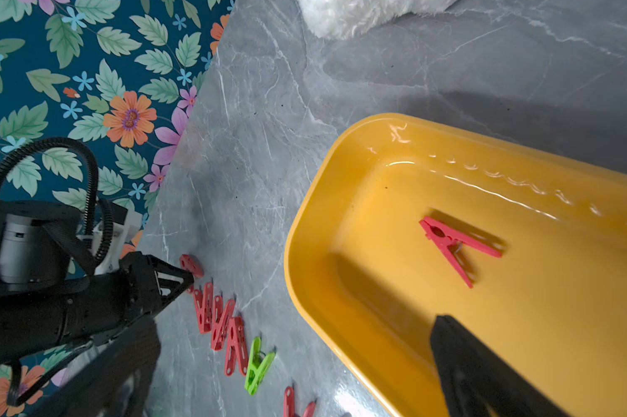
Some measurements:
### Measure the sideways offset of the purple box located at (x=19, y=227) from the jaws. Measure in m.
I can't see the purple box here.

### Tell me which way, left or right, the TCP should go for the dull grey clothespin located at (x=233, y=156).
I don't see any dull grey clothespin in this image.

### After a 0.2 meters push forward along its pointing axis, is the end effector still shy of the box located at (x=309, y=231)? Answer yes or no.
No.

